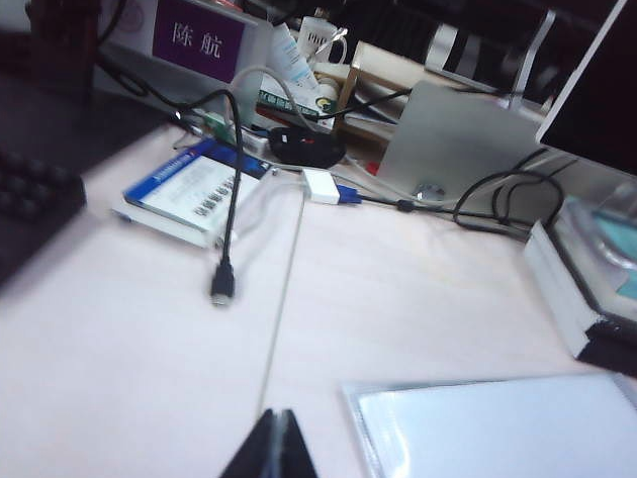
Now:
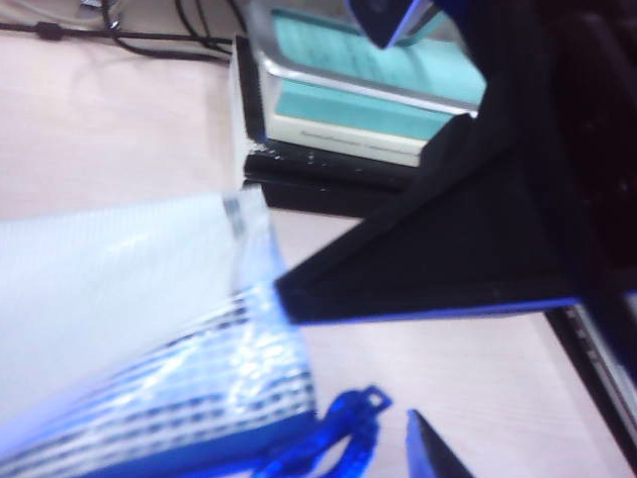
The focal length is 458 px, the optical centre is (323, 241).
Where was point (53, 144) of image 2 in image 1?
[439, 292]
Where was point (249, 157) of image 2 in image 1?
[594, 324]
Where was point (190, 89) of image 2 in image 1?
[500, 257]
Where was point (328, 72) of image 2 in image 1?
out of view
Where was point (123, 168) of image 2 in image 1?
[487, 317]
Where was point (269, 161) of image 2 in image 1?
[609, 330]
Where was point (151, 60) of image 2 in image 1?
[467, 231]
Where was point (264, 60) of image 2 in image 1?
[605, 251]
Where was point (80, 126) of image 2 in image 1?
[449, 281]
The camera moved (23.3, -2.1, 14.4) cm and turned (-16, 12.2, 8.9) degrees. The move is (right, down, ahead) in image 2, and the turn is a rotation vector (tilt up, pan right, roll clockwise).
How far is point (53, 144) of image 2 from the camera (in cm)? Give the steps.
In image 1: (439, 292)
Lens distortion: small
With the camera's turn undone = (439, 292) rotated by (16, -12.2, -8.9) degrees = (336, 153)
Disparity in x = 336 - 53 = 283 px
Pixels from centre = 336 - 323 = 13 px
Depth = (focal length * move right - pixels from centre * move ahead) / disparity = (458 * 23.3 - 13 * 14.4) / 283 = (10671.4 - 187.2) / 283 = 10484.2 / 283 = 37.0 cm
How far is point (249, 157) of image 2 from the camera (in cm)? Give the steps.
In image 1: (594, 324)
Lens distortion: small
With the camera's turn undone = (594, 324) rotated by (16, -12.2, -8.9) degrees = (474, 162)
Disparity in x = 474 - 249 = 225 px
Pixels from centre = 474 - 323 = 151 px
Depth = (focal length * move right - pixels from centre * move ahead) / disparity = (458 * 23.3 - 151 * 14.4) / 225 = (10671.4 - 2174.4) / 225 = 8497 / 225 = 37.8 cm
